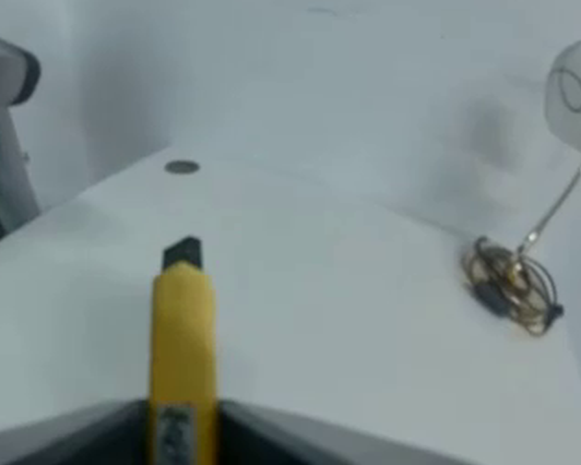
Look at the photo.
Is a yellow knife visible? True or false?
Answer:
True
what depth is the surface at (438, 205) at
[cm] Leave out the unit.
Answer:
53.1
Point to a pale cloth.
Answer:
Not in frame
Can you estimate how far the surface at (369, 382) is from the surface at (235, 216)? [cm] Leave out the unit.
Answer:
27.4
